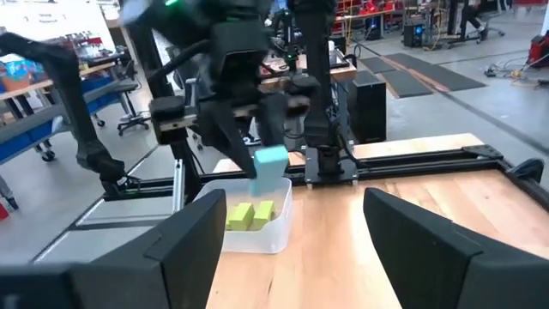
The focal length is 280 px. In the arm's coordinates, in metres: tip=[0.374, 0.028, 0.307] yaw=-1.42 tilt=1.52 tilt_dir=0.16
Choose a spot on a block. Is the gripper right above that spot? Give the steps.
Block: at (272, 165)
Spot straight below the gripper: below the image
Gap right in the image ≈ -0.022 m
Gap up in the image ≈ 0.146 m
Image right, in the arm's axes = (cos(yaw), sin(yaw)) = (cos(-1.42), sin(-1.42)) = (0.150, -0.989)
Image up, in the arm's axes = (-sin(yaw), cos(yaw)) = (0.989, 0.150)
Move = gap right × image right + gap up × image up = -0.022 × (0.150, -0.989) + 0.146 × (0.989, 0.150) = (0.141, 0.044) m
New position = tip + move = (0.374, 0.028) + (0.141, 0.044) = (0.515, 0.072) m
Distance to move = √(0.141² + 0.044²) = 0.148 m
Lined up (within 0.02 m)? 0.148 ≥ 0.02, so no
